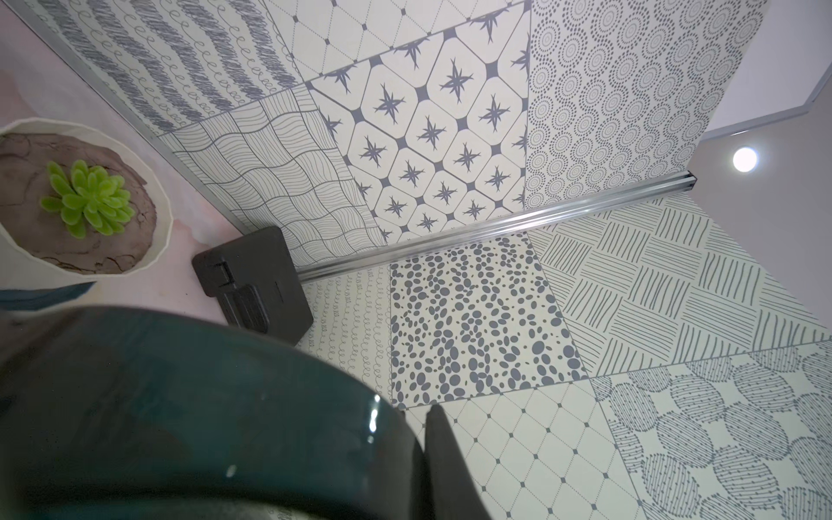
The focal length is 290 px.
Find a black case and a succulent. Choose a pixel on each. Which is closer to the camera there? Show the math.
Black case: pixel (247, 273), depth: about 51.6 cm
Succulent: pixel (96, 199), depth: about 26.6 cm
Comparison: 26.6 < 51.6
Closer to the camera: succulent
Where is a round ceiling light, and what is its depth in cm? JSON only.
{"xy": [743, 156], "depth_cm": 62.8}
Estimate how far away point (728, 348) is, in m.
0.44
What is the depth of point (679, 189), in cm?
62.5
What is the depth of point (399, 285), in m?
0.69
